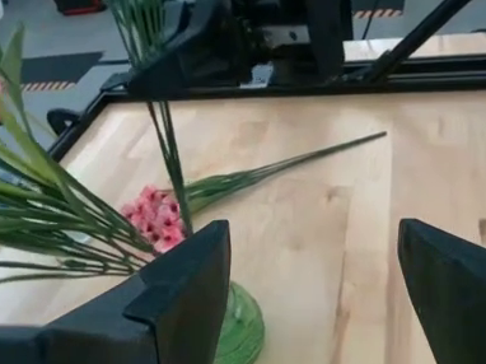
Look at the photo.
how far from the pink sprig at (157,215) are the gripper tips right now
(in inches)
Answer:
17.0
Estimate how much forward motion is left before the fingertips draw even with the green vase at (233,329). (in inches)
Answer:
7.0
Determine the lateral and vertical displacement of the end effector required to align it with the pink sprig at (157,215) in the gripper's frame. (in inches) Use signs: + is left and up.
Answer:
[+6.2, -6.7]
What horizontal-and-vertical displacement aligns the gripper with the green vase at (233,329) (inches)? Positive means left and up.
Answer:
[+1.8, -7.2]
